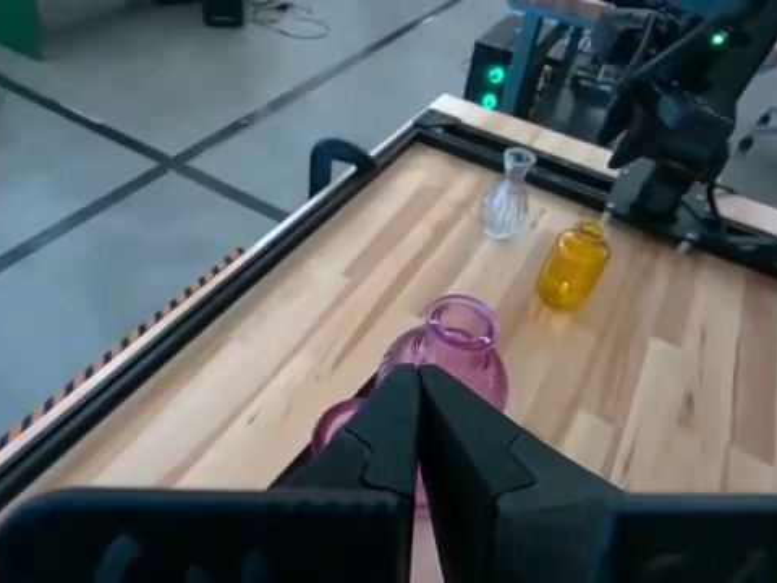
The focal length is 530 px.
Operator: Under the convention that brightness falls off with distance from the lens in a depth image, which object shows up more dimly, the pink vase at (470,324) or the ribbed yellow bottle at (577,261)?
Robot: the ribbed yellow bottle
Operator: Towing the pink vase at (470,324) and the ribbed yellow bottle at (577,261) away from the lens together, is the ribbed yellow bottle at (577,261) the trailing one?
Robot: no
